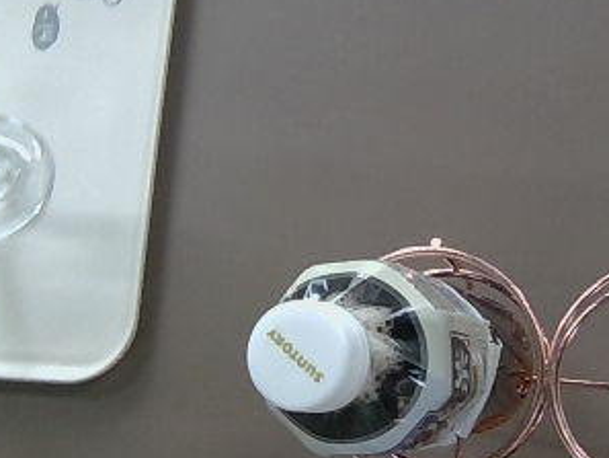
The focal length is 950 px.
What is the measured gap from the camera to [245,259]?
529mm

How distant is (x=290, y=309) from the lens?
0.964 ft

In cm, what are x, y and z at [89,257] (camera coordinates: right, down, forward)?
(-11.8, 1.6, 54.2)

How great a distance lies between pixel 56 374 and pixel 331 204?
0.567 feet

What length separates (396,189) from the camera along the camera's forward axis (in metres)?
0.525

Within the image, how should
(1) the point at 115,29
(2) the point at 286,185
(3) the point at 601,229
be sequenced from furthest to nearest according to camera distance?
(1) the point at 115,29 > (2) the point at 286,185 > (3) the point at 601,229

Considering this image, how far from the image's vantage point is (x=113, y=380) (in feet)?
1.714

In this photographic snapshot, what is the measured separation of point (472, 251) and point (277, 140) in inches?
4.98

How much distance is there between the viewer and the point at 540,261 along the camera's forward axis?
1.646 feet

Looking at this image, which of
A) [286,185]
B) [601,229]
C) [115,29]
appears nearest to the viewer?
[601,229]

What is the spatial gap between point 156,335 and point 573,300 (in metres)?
0.225

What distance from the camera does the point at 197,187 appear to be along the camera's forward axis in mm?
544

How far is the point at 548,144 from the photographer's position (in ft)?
1.698

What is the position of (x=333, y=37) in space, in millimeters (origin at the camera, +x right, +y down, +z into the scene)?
(17, -109, 554)

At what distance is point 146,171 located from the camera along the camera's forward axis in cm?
54.9

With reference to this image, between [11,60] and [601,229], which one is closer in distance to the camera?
[601,229]

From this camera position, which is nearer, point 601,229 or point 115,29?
point 601,229

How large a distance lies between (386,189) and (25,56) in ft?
0.744

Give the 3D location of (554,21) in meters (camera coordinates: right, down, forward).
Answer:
(0.141, -0.117, 0.535)

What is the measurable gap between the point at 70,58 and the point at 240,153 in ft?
0.385

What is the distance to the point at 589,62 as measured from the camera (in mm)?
526

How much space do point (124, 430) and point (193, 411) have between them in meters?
0.038

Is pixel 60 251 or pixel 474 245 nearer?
pixel 474 245
